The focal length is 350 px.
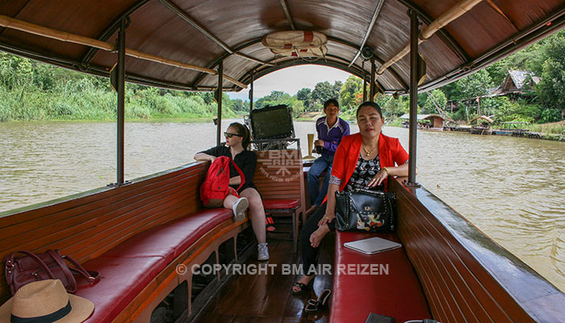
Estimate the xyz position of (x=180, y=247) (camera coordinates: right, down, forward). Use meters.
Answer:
(-0.68, 0.58, 2.37)

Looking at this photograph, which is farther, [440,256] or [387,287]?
[387,287]

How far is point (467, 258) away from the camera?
42.6 inches

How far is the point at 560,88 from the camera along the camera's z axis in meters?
7.44

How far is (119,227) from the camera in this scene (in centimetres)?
242

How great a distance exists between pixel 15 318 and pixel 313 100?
2277cm

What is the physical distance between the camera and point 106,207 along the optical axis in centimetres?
232

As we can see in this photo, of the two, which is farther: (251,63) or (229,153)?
(251,63)

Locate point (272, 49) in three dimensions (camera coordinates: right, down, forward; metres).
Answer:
(-0.13, -1.43, 4.52)

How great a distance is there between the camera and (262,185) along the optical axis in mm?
4352

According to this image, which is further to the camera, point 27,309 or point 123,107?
point 123,107

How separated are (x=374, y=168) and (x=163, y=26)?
2312 millimetres

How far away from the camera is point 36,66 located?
13.7m

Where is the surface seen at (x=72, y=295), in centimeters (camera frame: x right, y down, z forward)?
(-93, 60, 157)

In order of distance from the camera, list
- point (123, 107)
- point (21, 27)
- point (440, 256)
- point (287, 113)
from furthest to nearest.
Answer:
1. point (287, 113)
2. point (123, 107)
3. point (21, 27)
4. point (440, 256)

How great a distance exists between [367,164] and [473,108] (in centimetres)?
1602

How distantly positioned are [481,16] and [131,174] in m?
23.0

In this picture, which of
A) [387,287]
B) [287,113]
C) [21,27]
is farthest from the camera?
[287,113]

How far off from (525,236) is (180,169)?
22003 millimetres

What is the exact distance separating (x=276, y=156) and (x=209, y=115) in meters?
13.1

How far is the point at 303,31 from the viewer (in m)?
4.14

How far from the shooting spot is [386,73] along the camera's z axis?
207 inches

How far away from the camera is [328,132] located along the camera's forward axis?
453 cm
